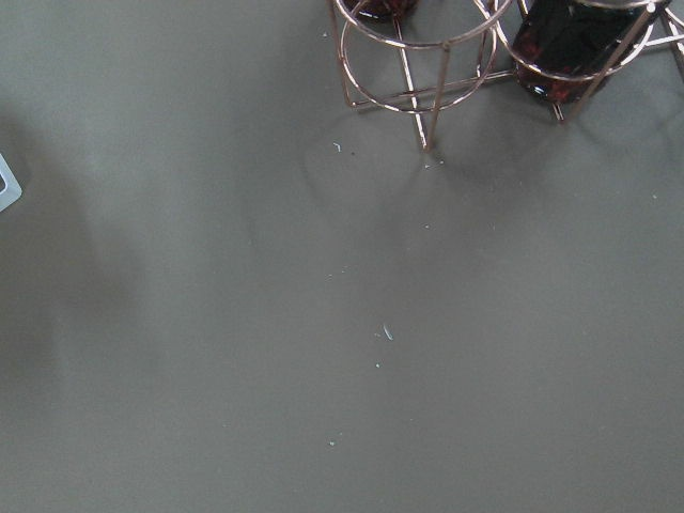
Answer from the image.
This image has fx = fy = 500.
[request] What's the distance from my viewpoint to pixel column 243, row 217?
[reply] About 33.4 cm.
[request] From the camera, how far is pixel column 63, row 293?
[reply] About 33.5 cm.
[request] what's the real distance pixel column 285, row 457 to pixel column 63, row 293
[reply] About 18.6 cm.
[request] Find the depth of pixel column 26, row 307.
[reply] About 33.6 cm.
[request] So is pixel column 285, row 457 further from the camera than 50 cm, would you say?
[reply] Nope.
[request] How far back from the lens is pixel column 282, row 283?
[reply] About 32.2 cm.
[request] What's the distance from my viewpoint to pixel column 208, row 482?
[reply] About 30.2 cm.
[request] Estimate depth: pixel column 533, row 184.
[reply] About 32.0 cm.
